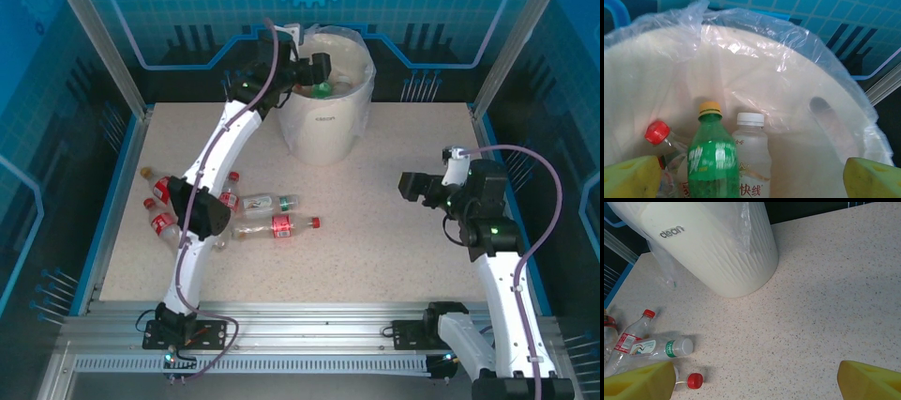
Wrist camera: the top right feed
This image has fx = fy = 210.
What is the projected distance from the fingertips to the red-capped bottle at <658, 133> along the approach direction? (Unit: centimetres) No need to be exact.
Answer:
Approx. 15 centimetres
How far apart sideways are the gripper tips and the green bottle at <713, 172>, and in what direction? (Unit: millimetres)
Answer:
Left 40 millimetres
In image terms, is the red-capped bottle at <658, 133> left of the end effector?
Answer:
Yes
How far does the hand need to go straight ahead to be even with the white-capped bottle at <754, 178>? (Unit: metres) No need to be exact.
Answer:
Approx. 0.13 metres
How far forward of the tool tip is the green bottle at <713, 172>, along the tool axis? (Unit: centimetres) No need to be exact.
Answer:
Approx. 9 centimetres
